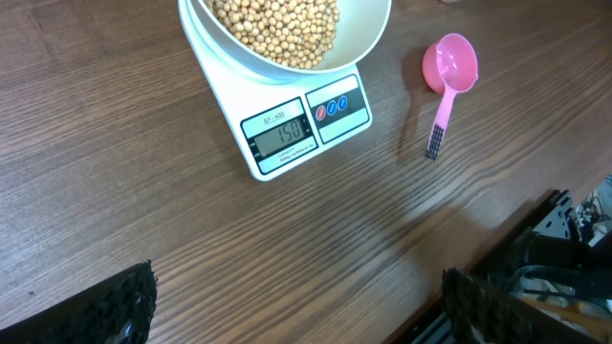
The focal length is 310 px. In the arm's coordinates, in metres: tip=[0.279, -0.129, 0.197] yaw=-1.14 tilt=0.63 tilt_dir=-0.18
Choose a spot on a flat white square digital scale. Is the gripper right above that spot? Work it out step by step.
Flat white square digital scale: pixel (287, 134)
Where the gripper would land: (218, 217)
Error right in the picture ~ 0.062 m
Error up in the picture ~ 0.082 m
Picture right, in the arm's axes = (cos(yaw), sin(yaw)) = (cos(-1.14), sin(-1.14)) = (0.418, -0.909)
Picture up, in the arm's axes = (-sin(yaw), cos(yaw)) = (0.909, 0.418)
Move = error right * picture right + error up * picture up = 0.062 * (0.418, -0.909) + 0.082 * (0.909, 0.418) = (0.100, -0.022) m
Target = tip + move = (0.279, -0.129) + (0.100, -0.022) = (0.379, -0.151) m
Length of the move = sqrt(0.100**2 + (-0.022)**2) = 0.102 m
Lined up (within 0.02 m)? 0.102 >= 0.02, so no
